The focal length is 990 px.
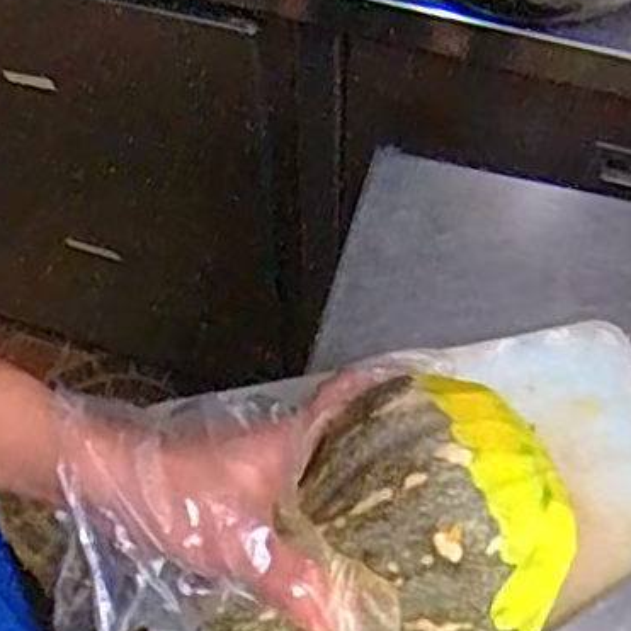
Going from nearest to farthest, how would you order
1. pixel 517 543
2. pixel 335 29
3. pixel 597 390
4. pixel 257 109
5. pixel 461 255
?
1. pixel 517 543
2. pixel 597 390
3. pixel 461 255
4. pixel 335 29
5. pixel 257 109

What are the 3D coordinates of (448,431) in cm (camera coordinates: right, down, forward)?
(4.9, 4.2, 37.2)

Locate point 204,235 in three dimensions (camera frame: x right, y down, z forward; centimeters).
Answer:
(-10.3, -7.5, 92.0)

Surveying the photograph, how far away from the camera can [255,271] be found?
926mm

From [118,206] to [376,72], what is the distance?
0.31 m

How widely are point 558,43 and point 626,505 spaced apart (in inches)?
12.26

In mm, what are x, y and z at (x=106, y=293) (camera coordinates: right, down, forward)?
(-209, -23, 990)

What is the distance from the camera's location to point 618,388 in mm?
496

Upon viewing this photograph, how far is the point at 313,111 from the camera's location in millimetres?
772

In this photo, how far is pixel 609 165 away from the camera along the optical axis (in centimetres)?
74.1

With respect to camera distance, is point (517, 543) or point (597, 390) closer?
point (517, 543)

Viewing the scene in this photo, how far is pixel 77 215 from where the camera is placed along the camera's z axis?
94.1 cm

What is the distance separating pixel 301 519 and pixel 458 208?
252mm

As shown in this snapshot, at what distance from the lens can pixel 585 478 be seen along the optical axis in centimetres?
47.8

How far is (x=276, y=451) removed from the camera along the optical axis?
398mm

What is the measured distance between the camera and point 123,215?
93.7 centimetres

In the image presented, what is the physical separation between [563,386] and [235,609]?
0.676 feet

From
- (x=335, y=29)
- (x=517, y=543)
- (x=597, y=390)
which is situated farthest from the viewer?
(x=335, y=29)

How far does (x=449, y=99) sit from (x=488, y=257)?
21.7 cm

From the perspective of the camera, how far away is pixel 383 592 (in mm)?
360

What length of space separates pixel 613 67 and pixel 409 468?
14.99 inches

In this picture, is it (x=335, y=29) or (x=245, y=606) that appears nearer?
(x=245, y=606)

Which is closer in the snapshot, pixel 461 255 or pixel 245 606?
pixel 245 606
